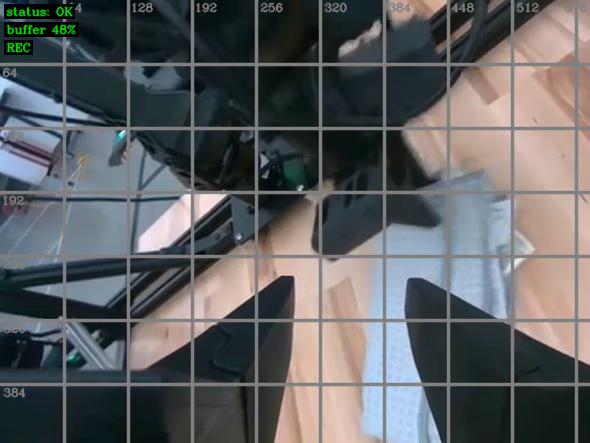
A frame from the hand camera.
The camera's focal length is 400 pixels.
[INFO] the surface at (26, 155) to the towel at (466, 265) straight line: 527 centimetres
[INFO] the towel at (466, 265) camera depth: 30 centimetres
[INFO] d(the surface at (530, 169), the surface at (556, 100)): 6 centimetres
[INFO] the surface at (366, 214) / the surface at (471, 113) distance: 21 centimetres
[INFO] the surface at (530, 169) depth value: 30 centimetres
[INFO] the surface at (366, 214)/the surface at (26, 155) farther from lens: The surface at (26, 155)
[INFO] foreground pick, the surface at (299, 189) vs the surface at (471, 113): The surface at (471, 113)
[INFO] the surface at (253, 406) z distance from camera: 7 centimetres
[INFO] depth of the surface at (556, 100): 30 centimetres
